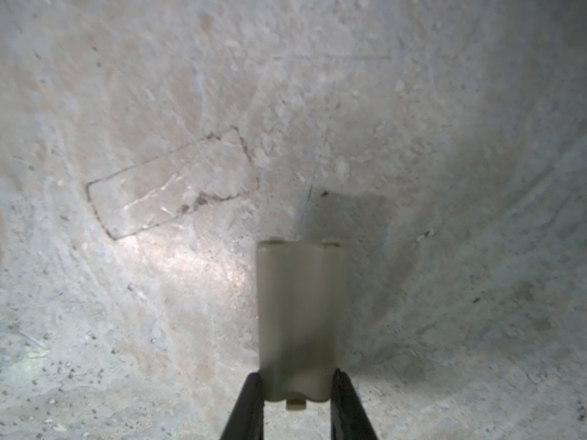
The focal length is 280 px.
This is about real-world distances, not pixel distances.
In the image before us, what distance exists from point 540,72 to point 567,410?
0.108 m

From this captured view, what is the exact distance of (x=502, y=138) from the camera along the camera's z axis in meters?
0.077

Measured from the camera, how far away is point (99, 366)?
110 millimetres

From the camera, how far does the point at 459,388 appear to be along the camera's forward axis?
100mm

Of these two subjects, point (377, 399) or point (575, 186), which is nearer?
point (575, 186)

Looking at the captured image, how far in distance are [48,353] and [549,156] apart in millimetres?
181

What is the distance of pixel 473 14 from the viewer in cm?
7.1

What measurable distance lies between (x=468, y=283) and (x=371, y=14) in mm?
78

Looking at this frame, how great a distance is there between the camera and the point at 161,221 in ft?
0.301

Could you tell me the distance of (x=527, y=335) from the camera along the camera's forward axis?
92 mm

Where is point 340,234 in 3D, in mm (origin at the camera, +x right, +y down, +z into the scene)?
(15, 4, 87)

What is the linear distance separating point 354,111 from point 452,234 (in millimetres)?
45

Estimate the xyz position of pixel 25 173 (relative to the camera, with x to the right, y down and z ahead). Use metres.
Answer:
(-0.085, -0.014, 0.091)

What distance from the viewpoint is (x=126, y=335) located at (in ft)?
0.344

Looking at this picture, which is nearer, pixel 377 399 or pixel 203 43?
pixel 203 43

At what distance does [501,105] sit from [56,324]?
16.0 centimetres

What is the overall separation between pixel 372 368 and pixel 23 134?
0.437 ft

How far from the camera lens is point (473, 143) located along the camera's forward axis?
0.257ft

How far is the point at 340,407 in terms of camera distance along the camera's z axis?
0.075 metres

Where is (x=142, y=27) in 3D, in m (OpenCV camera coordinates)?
(-0.040, -0.048, 0.077)
